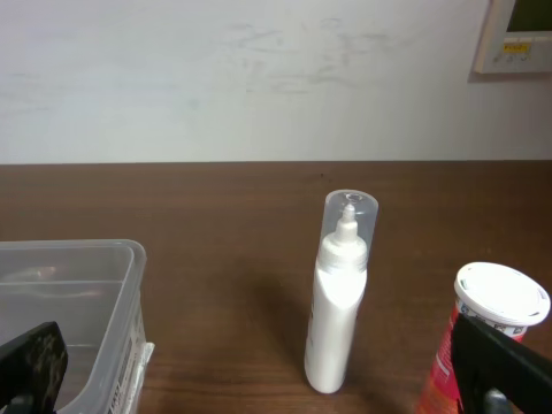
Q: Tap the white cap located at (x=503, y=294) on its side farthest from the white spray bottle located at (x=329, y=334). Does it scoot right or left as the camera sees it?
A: left
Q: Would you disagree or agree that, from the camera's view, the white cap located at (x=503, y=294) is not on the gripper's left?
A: agree
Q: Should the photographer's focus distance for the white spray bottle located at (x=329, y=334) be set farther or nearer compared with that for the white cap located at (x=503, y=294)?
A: farther
